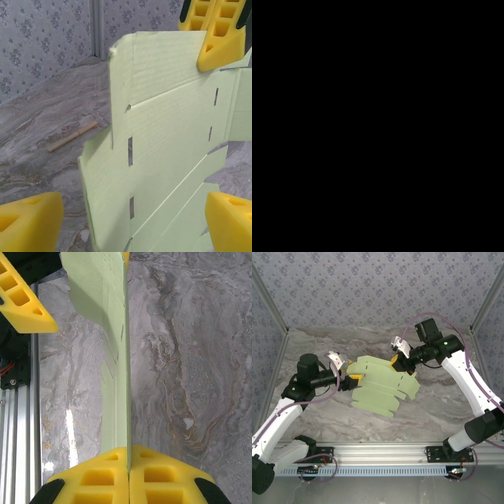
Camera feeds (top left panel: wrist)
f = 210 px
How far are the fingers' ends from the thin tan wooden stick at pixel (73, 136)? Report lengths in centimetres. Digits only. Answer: 43.2
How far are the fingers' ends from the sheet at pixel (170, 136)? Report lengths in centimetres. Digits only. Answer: 7.5
